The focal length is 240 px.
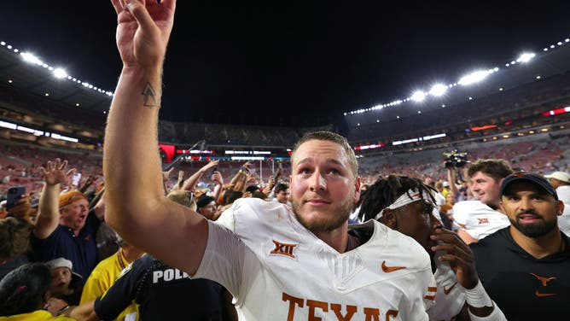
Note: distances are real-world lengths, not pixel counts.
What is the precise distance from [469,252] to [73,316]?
10.1ft

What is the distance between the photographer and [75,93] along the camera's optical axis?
27.4 meters

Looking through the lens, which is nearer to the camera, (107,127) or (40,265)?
(107,127)

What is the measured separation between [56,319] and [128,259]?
2.92 ft

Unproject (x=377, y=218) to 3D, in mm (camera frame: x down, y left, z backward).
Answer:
(525, -843, -2223)

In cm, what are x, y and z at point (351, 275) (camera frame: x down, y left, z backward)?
(58, -34, -123)

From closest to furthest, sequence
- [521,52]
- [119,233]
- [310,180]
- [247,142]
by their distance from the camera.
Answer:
[119,233]
[310,180]
[521,52]
[247,142]

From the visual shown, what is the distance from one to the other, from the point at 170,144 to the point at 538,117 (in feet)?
153

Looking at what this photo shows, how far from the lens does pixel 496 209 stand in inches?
128

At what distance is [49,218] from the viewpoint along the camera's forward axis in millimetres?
2623

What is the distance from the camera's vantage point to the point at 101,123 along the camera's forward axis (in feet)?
107

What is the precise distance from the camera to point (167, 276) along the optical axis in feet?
6.70

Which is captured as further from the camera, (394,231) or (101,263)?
(101,263)

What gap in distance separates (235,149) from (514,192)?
40749 millimetres

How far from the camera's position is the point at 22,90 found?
1005 inches

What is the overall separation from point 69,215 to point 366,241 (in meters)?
3.55

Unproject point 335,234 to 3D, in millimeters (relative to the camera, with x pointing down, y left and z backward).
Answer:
(438, -301, -1448)

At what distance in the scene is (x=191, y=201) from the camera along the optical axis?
3029 millimetres

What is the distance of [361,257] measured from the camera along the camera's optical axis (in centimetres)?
133

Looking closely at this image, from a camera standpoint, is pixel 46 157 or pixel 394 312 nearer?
pixel 394 312

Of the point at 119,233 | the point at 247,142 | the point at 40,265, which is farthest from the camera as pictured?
the point at 247,142

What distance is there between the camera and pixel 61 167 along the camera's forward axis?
2771mm

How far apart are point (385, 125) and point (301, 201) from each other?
45.4m
